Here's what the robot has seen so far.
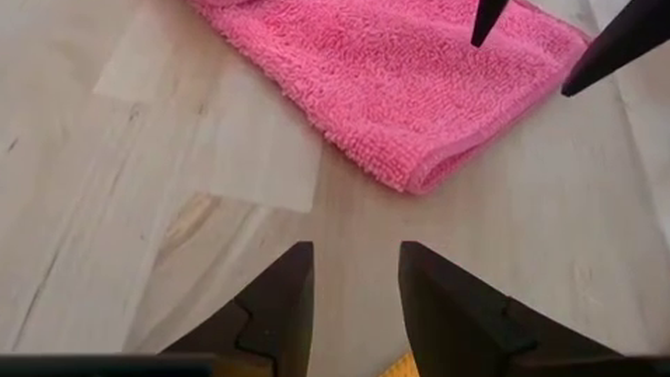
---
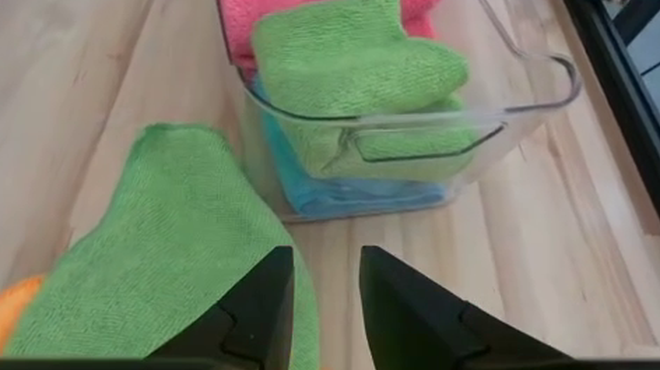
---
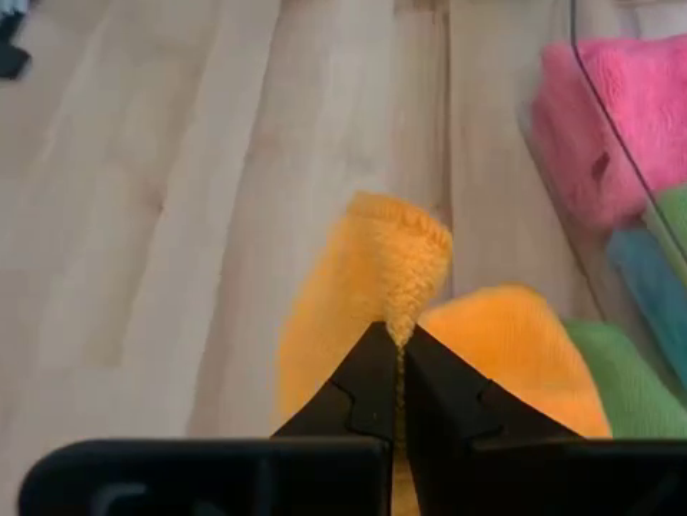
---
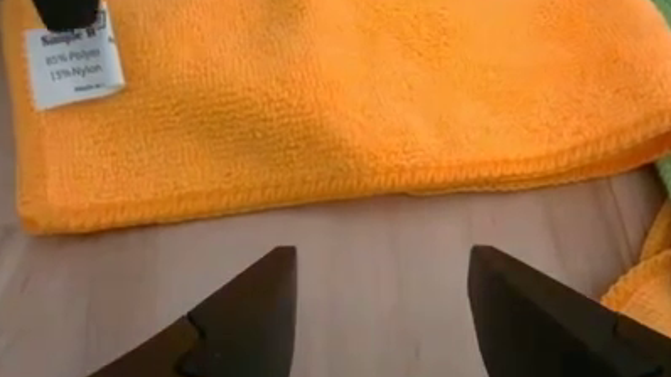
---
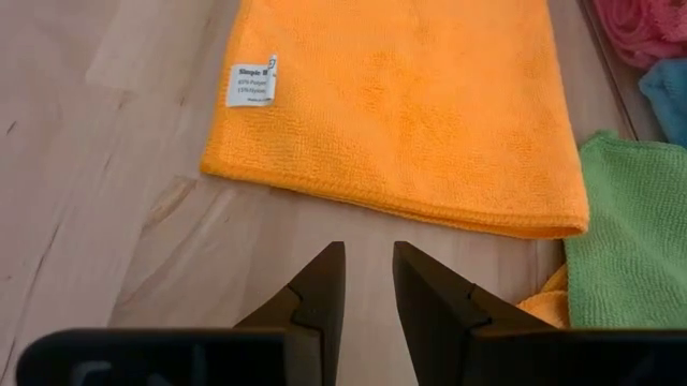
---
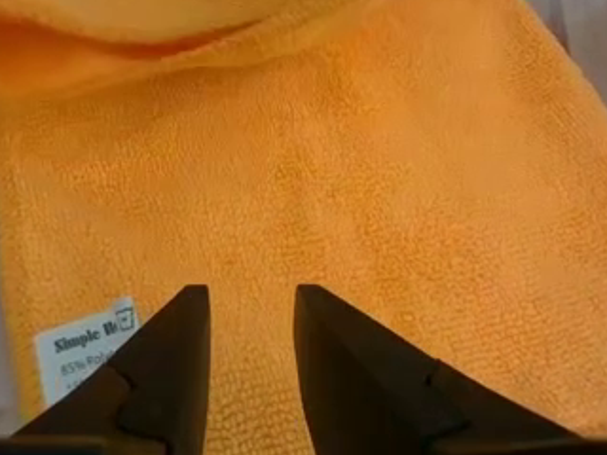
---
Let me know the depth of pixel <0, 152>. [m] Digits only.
0.151
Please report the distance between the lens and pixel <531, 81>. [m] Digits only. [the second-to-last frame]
0.204
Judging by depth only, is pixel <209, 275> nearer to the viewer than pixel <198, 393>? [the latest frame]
No
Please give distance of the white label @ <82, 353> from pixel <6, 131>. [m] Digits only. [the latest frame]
0.065
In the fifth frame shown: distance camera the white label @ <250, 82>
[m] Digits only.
0.163
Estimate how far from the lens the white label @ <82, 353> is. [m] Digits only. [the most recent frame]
0.135
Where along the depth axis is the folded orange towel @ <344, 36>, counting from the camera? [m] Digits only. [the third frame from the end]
0.158
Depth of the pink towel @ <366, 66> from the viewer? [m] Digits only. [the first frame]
0.197
